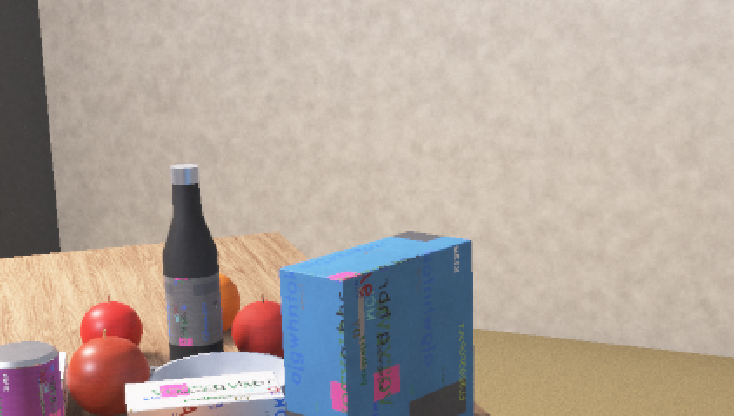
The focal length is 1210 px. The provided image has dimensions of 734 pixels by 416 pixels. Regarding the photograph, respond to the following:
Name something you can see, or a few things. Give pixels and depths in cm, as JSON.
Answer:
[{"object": "bottle", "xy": [190, 272], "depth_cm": 126.4}, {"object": "box", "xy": [214, 406], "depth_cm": 100.2}]

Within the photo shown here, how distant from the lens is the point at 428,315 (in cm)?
98.0

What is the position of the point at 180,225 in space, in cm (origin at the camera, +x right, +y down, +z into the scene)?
(-19.7, 1.8, 126.7)

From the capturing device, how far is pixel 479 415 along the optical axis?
3.854ft

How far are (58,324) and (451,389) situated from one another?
27.08 inches

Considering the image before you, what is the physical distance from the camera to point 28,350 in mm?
1007

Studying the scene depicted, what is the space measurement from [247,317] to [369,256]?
0.390 metres

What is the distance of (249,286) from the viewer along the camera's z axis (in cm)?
168.4

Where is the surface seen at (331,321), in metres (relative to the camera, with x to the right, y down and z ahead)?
(-0.027, 0.085, 0.911)

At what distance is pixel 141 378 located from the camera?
1176mm

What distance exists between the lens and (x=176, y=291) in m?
1.271

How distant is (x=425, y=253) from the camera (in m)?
0.973

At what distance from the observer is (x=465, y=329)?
3.348ft
